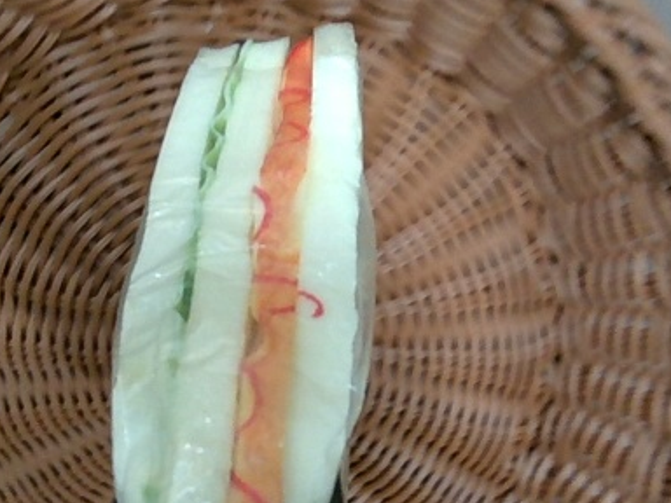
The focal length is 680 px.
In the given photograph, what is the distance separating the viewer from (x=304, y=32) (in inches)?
8.26

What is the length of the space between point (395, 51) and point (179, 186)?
9.2 cm

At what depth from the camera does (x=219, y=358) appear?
5.24 inches

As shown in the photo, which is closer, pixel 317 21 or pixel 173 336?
pixel 173 336

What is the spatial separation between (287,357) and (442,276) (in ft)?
0.33

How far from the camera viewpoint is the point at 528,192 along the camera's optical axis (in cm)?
22.4

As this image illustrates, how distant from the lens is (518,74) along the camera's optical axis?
19.8 cm

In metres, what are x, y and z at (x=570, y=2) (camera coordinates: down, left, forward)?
(-0.061, -0.057, 0.171)

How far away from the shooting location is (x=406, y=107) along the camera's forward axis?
21.5cm

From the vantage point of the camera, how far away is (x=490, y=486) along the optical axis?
0.24 m

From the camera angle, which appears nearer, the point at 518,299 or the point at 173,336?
the point at 173,336

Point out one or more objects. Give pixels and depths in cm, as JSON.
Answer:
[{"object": "wrapped sandwich", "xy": [249, 303], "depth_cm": 13.9}]

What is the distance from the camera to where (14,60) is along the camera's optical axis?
19.9cm

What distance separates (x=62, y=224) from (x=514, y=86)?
0.15 meters

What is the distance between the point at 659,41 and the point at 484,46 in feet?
0.15

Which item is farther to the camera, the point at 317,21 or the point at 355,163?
the point at 317,21

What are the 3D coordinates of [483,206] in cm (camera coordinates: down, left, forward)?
(-1.4, -4.7, 22.3)

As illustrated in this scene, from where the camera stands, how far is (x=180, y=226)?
5.83 inches
